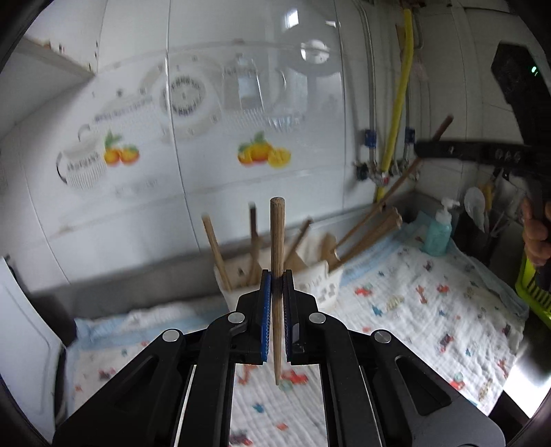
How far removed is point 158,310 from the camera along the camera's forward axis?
1.106 feet

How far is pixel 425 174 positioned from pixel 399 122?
22.2cm

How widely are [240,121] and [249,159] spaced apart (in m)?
0.068

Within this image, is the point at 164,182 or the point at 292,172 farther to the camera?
the point at 292,172

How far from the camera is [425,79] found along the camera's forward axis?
375 millimetres

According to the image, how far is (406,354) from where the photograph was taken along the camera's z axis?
50 mm

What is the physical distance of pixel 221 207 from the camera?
14.47 inches

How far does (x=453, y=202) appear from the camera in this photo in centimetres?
40.9

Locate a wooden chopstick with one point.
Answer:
(276, 237)

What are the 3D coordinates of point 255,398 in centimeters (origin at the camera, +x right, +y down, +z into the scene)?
(-3.3, 25.5, 22.7)

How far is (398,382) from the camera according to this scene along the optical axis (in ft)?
0.131

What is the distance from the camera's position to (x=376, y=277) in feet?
1.415

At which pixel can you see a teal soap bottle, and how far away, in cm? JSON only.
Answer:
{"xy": [438, 230], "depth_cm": 44.0}

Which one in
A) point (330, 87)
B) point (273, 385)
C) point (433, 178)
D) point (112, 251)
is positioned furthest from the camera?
point (433, 178)

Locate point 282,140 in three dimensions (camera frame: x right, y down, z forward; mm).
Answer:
(8, -148, 362)

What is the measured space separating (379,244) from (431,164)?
30.8 centimetres

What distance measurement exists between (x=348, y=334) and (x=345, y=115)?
433 millimetres

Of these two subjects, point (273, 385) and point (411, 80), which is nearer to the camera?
point (273, 385)

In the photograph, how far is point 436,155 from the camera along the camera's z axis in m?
0.142

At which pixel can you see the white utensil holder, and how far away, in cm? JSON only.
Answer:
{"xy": [319, 280], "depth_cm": 30.2}
